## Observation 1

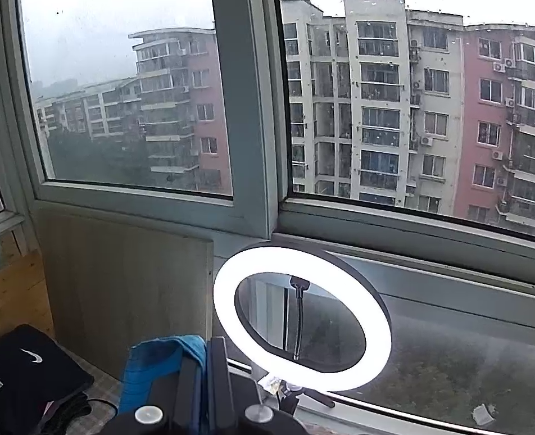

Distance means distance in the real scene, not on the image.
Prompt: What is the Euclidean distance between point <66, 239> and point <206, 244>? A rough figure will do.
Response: approximately 38 cm

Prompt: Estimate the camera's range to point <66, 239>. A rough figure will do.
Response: approximately 66 cm

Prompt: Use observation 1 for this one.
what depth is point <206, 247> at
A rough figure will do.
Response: approximately 51 cm

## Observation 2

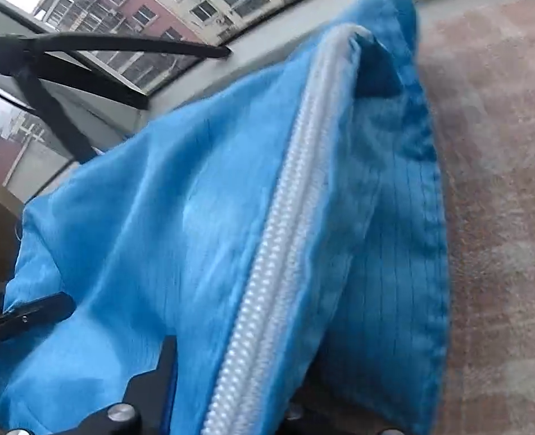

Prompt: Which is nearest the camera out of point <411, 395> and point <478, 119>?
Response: point <411, 395>

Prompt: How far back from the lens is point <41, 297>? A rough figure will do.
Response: approximately 20 cm

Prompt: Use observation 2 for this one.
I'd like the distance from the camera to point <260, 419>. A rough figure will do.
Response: approximately 6 cm

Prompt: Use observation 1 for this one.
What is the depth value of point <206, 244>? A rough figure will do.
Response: approximately 51 cm

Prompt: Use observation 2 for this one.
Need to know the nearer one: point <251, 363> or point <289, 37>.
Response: point <251, 363>

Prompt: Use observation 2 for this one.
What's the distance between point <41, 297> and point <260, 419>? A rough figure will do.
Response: approximately 22 cm

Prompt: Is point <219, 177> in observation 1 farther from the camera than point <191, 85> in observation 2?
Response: yes

